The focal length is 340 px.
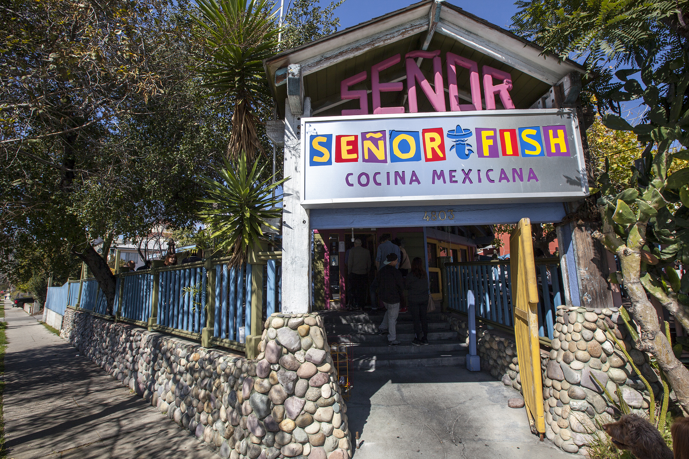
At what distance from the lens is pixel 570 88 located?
4.01 metres

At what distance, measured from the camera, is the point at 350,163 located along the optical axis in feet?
13.0

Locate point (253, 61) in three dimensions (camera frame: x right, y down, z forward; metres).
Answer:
(-1.28, -2.35, 4.73)

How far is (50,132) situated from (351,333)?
7.03 meters

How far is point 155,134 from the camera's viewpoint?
7348 mm

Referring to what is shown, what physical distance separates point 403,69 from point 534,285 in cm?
375

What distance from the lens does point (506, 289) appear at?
555 centimetres

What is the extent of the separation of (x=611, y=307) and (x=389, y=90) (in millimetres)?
3678

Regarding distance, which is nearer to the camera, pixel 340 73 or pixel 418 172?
pixel 418 172

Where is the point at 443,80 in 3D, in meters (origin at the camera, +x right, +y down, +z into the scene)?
(1.66, -2.49, 5.65)

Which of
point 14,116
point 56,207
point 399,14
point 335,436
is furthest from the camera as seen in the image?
point 56,207

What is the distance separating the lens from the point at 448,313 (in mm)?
7434

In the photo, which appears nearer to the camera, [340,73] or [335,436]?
[335,436]

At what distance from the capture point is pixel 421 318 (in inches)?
239

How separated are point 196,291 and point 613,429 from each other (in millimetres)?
5042

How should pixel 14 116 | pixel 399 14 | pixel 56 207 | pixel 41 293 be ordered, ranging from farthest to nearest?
pixel 41 293 > pixel 56 207 > pixel 14 116 > pixel 399 14

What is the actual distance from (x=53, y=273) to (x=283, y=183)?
1099cm

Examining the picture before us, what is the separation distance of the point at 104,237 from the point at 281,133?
4816mm

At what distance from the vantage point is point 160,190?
6.91 meters

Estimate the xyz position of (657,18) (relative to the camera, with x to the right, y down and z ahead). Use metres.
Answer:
(2.95, -1.98, 3.18)

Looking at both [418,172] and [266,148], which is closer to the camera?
[418,172]

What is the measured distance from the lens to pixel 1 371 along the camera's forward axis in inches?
332

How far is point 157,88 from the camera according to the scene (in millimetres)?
6078
